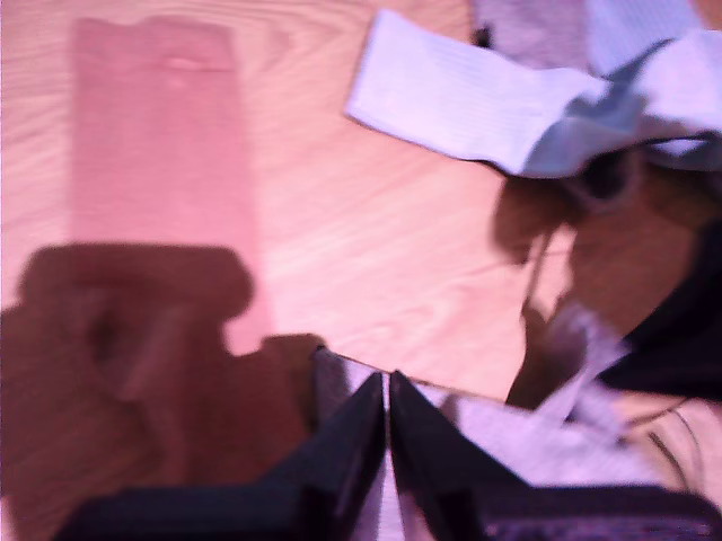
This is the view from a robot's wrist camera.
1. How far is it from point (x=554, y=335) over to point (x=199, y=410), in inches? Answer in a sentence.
distance from point (x=554, y=335) to point (x=199, y=410) is roughly 6.9 in
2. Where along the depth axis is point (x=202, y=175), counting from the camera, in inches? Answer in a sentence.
From the lens, point (x=202, y=175) is about 9.4 in away.
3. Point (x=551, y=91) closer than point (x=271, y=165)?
no
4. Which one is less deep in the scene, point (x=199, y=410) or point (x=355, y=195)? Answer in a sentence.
Of point (x=199, y=410) and point (x=355, y=195), the lower depth value goes to point (x=199, y=410).
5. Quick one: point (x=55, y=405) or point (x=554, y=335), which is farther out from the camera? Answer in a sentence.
Between point (x=554, y=335) and point (x=55, y=405), the more distant from the lens is point (x=554, y=335).
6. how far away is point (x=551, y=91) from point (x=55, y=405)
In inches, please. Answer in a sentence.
Point (x=55, y=405) and point (x=551, y=91) sit about 11.5 in from each other.
